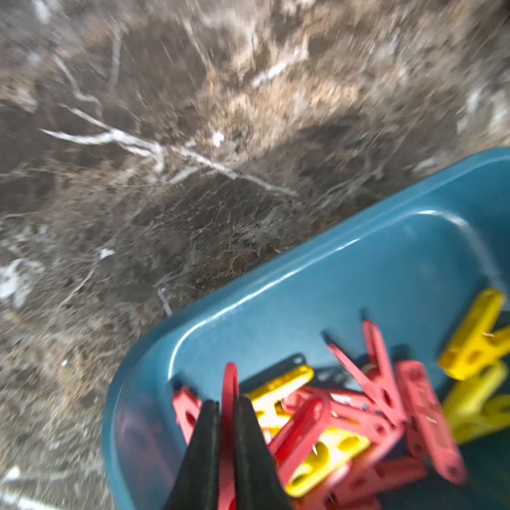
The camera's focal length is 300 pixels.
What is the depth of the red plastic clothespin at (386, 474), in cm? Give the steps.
Real span ≈ 5.7 cm
Opposite edges: (333, 493), (421, 462)
Span in pixels = √((421 − 333)² + (493 − 462)²) = 93 px
Depth = focal length × real span ÷ span in pixels = 300 × 5.7 ÷ 93 = 18.4 cm
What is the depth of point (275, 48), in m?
0.199
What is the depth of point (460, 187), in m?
0.167
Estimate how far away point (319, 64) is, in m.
0.199
